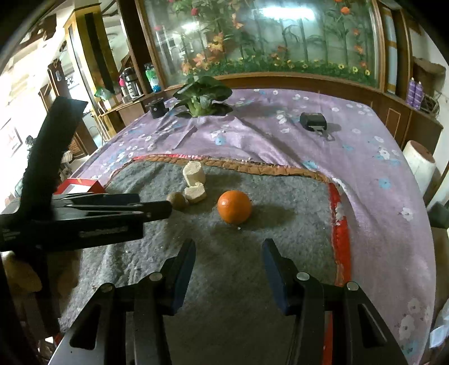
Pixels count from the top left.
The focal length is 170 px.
**open gripper how much for the orange near (x=234, y=203)?
A. 139 millimeters
B. 284 millimeters
C. 68 millimeters
D. 34 millimeters**
D.

**I need to know which is nearer the camera, the grey blanket near (x=229, y=319) or the orange near (x=234, y=203).
A. the orange
B. the grey blanket**
B.

